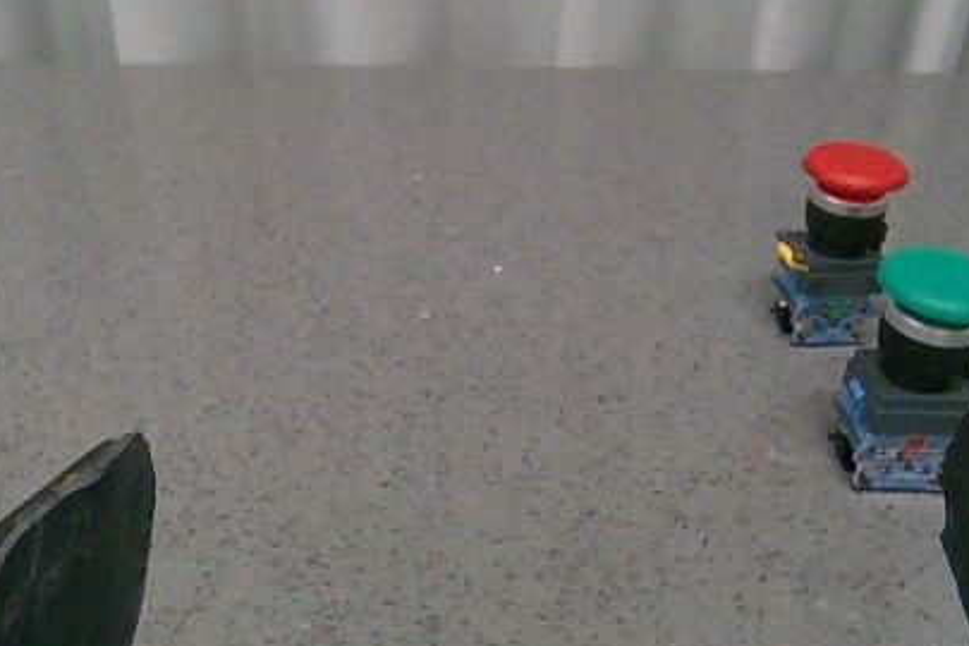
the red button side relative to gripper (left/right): Right
